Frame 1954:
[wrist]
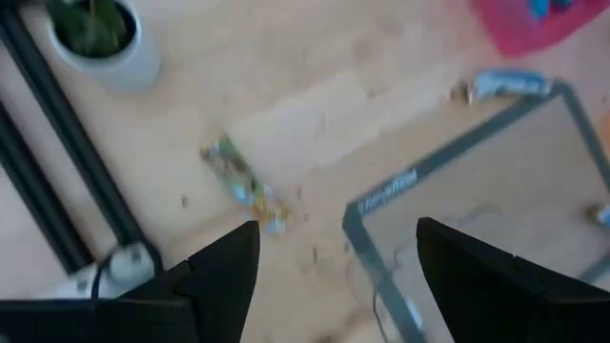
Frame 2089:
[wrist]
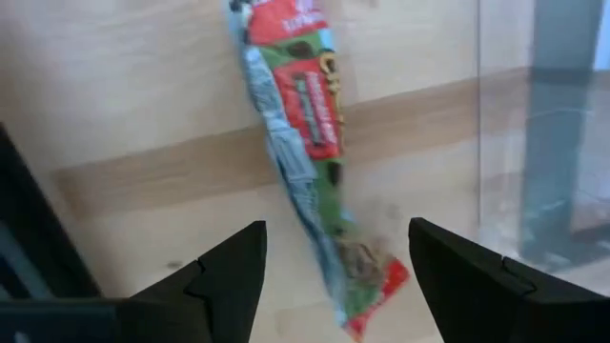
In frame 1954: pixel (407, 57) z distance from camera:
16.2 inches
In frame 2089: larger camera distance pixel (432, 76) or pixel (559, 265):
Pixel (559, 265)
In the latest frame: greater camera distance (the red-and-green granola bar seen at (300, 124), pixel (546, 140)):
Pixel (546, 140)
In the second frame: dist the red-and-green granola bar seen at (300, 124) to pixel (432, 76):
2.4 inches
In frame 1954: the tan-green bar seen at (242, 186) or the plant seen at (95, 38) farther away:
The tan-green bar
